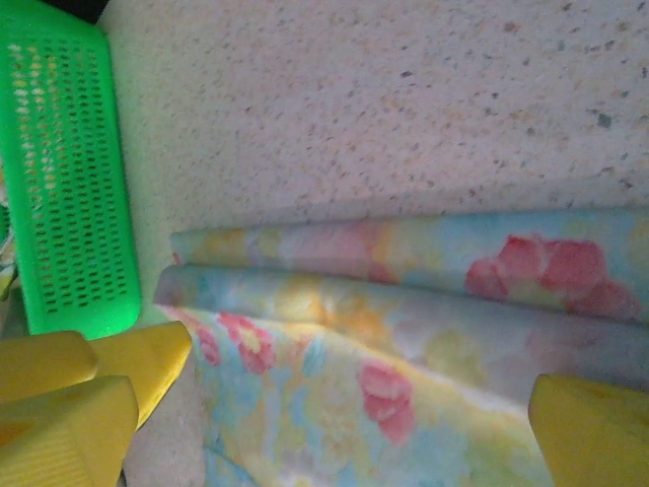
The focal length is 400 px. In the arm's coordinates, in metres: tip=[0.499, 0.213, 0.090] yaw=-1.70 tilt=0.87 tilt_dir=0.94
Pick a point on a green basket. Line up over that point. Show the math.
Green basket: at (59, 136)
Spot straight below the gripper: (442, 345)
Offset right in the picture: about -0.344 m
Offset up in the picture: about 0.113 m
Picture right, in the arm's axes = (cos(yaw), sin(yaw)) = (cos(-1.70), sin(-1.70)) = (-0.129, -0.992)
Picture up, in the arm's axes = (-sin(yaw), cos(yaw)) = (0.992, -0.129)
Move = offset right * picture right + offset up * picture up = -0.344 * (-0.129, -0.992) + 0.113 * (0.992, -0.129) = (0.156, 0.327) m
New position = tip + move = (0.499, 0.213) + (0.156, 0.327) = (0.655, 0.540) m
Length of the move = sqrt(0.156^2 + 0.327^2) = 0.362 m
Lined up to begin with (within 0.02 m)? 0.362 >= 0.02, so no
